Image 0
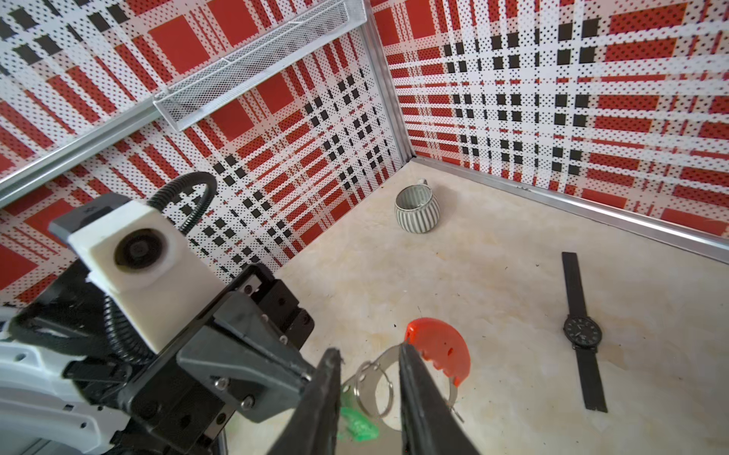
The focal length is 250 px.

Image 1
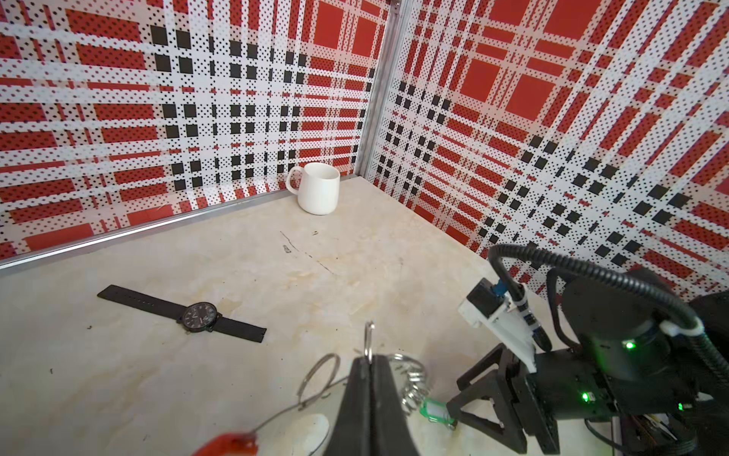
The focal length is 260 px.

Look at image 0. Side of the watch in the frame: right.
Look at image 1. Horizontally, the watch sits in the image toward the left.
